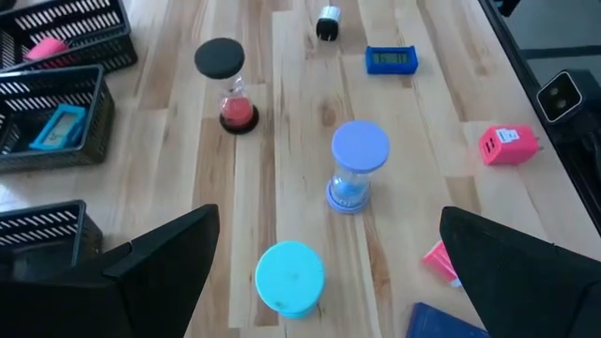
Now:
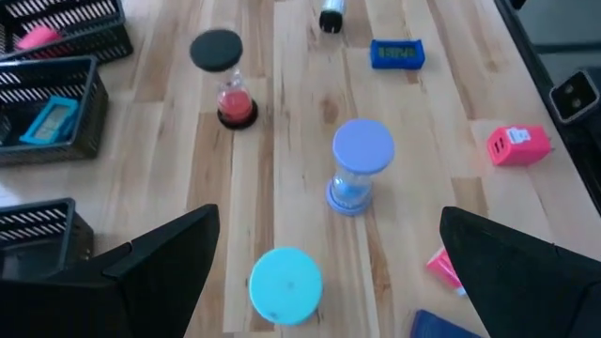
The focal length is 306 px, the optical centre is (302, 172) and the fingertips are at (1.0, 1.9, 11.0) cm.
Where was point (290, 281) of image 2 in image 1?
[295, 272]
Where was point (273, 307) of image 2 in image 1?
[279, 297]
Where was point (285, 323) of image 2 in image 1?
[290, 314]
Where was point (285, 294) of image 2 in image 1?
[289, 285]
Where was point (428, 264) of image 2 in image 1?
[425, 258]
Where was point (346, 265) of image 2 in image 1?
[346, 261]
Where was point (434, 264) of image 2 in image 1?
[430, 258]
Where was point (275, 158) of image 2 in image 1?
[276, 160]
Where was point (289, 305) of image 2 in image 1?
[294, 295]
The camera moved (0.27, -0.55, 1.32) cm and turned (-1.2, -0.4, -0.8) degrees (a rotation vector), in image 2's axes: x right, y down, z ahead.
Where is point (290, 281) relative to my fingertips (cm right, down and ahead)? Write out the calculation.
Match in image 1: (295, 272)
Lens distortion: small
With the camera's turn undone = (295, 272) rotated by (1.2, 0.4, 0.8) degrees = (296, 265)
Parallax in y = 265 − 281 = -16 px
Pixels from centre = 265 − 172 = 93 px
Depth = (focal length × move down − pixels from centre × move ahead) ÷ parallax = (306 × (-0.55) − 93 × 1.32) ÷ (-16) = (-168.3 − 122.76) ÷ (-16) = -291.06 ÷ (-16) = 18.2 cm
Right of the camera = (x − centre x) × depth ÷ focal length = (290 − 302) × 18.2 ÷ 306 = -0.7 cm
Down from the camera = (y − centre y) × depth ÷ focal length = (281 − 172) × 18.2 ÷ 306 = 6.5 cm
From the fingertips = (right, down, depth) − fingertips = (-0.7, 6.5, 18.2) − (1.0, 1.9, 11.0) = (-1.7, 4.6, 7.2) cm
Is that point where the fingertips would close? no
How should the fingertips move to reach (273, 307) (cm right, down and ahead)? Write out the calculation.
Match in image 1: (279, 297)
Lens distortion: small
With the camera's turn undone = (279, 297) rotated by (1.2, 0.4, 0.8) degrees = (280, 289)
Parallax in y = 289 − 307 = -18 px
Pixels from centre = 289 − 172 = 117 px
Depth = (focal length × move down − pixels from centre × move ahead) ÷ parallax = (306 × (-0.55) − 117 × 1.32) ÷ (-18) = (-168.3 − 154.44) ÷ (-18) = -322.74 ÷ (-18) = 17.9 cm
Right of the camera = (x − centre x) × depth ÷ focal length = (273 − 302) × 17.9 ÷ 306 = -1.7 cm
Down from the camera = (y − centre y) × depth ÷ focal length = (307 − 172) × 17.9 ÷ 306 = 7.9 cm
From the fingertips = (right, down, depth) − fingertips = (-1.7, 7.9, 17.9) − (1.0, 1.9, 11.0) = (-2.7, 6.0, 6.9) cm
Is that point where the fingertips would close? no
